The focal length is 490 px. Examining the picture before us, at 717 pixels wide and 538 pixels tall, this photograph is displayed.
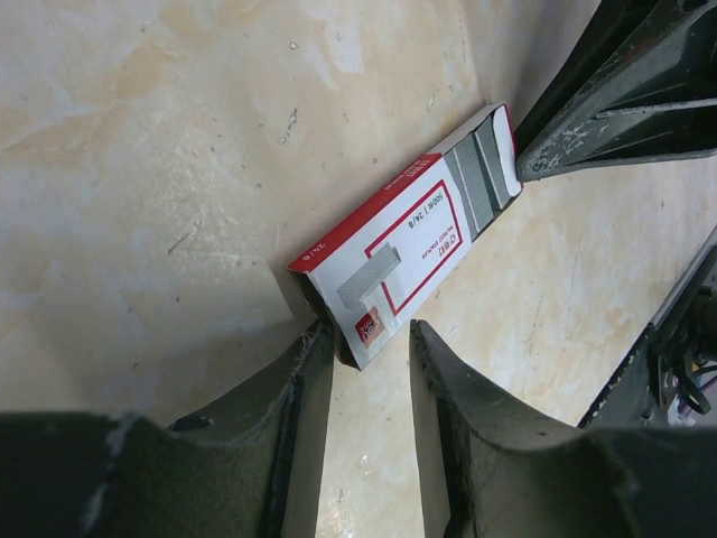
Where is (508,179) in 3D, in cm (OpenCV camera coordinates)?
(6.1, -3.6, 19.4)

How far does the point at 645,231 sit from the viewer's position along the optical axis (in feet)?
1.128

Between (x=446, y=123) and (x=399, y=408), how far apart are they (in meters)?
0.109

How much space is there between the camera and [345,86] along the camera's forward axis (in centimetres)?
14.8

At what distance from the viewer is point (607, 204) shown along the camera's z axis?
0.953 ft

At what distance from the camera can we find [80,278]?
10.6 centimetres

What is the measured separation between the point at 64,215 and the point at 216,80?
0.048 m

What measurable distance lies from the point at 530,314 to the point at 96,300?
0.198 meters

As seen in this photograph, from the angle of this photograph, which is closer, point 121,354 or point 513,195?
point 121,354

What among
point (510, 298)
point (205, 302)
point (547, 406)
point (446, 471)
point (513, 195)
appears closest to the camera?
point (446, 471)

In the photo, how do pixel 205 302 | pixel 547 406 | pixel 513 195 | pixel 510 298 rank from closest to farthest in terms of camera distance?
1. pixel 205 302
2. pixel 513 195
3. pixel 510 298
4. pixel 547 406

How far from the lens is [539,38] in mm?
217

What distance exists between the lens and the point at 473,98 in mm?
190

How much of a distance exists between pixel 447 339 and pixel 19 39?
6.43 inches

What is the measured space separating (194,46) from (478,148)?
0.106 metres

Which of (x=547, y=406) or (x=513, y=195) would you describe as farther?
(x=547, y=406)

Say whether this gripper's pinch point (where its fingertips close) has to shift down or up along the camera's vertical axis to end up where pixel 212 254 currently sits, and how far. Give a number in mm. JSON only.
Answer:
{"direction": "up", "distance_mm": 23}

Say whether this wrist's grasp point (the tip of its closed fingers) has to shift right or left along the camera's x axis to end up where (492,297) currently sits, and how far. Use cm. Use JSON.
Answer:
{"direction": "right", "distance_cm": 5.8}

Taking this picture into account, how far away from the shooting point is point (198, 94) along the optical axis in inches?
4.65

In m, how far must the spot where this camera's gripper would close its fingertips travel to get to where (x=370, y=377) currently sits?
0.029

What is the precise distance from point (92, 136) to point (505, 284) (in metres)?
0.177

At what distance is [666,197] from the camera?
362 millimetres

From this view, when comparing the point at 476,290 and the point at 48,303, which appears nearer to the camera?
the point at 48,303

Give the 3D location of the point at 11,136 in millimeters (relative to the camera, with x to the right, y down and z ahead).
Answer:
(-68, -26, 95)

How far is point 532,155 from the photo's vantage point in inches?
7.54

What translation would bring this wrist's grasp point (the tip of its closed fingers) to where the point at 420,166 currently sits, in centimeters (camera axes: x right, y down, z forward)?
(1.9, -5.4, 1.6)

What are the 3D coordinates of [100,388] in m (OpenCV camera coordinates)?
(-0.059, 0.027, 0.112)
